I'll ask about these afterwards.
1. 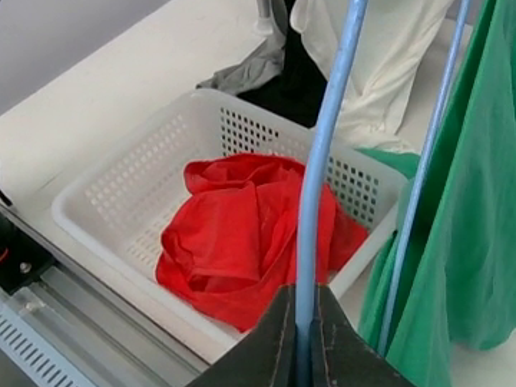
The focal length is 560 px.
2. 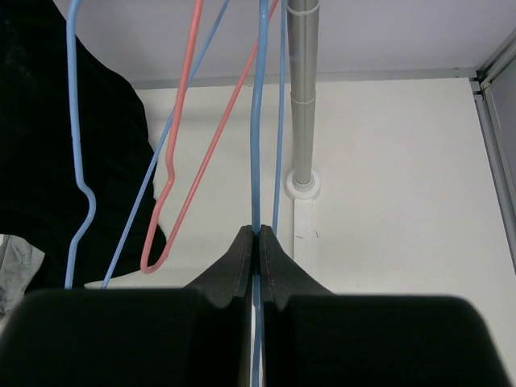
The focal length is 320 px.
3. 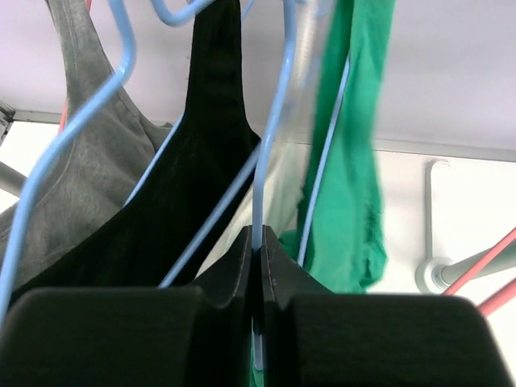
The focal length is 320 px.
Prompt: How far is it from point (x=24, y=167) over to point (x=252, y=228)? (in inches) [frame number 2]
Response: 13.0

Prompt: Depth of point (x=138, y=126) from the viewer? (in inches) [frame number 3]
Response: 14.7

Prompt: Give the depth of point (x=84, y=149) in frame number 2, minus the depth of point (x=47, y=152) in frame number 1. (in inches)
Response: -18.3

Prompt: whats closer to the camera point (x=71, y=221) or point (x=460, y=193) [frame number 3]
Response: point (x=71, y=221)

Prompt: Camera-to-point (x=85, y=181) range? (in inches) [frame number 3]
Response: 10.2

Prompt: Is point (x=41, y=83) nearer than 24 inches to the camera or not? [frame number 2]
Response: yes

